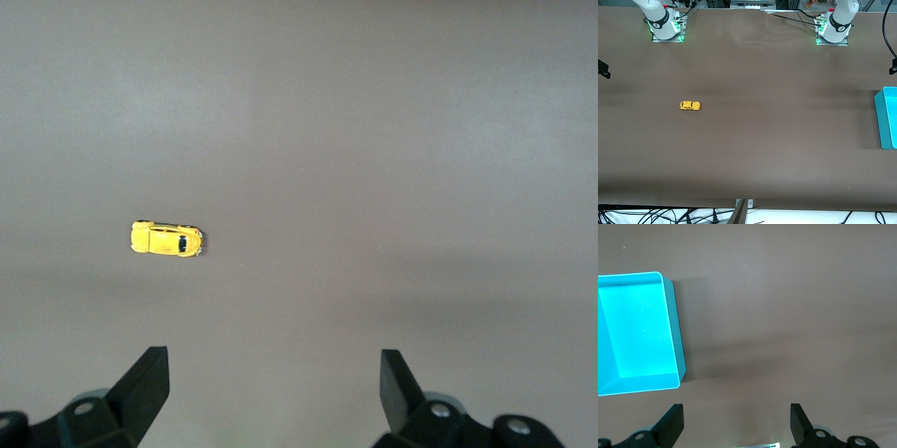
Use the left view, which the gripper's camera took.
physical length of the car at pixel (166, 239) (millimeters) = 107
the car at pixel (166, 239) span across (millimeters) = 44
the car at pixel (166, 239) camera range (millimeters) = 526
